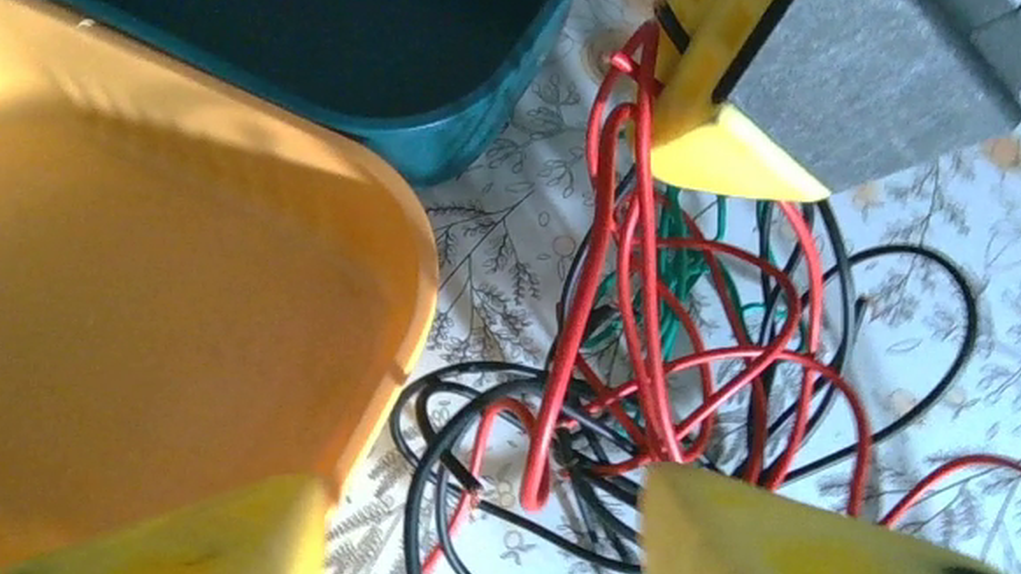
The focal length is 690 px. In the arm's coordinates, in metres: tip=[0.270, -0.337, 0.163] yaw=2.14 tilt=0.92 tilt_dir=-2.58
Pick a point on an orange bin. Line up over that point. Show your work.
Orange bin: at (134, 287)
Where the gripper would land: (483, 556)
Gap right in the picture ≈ -0.129 m
Gap up in the picture ≈ 0.093 m
Picture right, in the arm's axes = (cos(yaw), sin(yaw)) = (cos(2.14), sin(2.14)) = (-0.539, 0.842)
Picture up, in the arm's axes = (-sin(yaw), cos(yaw)) = (-0.842, -0.539)
Move = gap right · picture right + gap up · picture up = -0.129 · (-0.539, 0.842) + 0.093 · (-0.842, -0.539) = (-0.009, -0.159) m
Target = tip + move = (0.270, -0.337) + (-0.009, -0.159) = (0.261, -0.496) m
Length of the move = √((-0.009)² + (-0.159)²) = 0.159 m
Lined up before moving (within 0.02 m)? 0.159 ≥ 0.02, so no
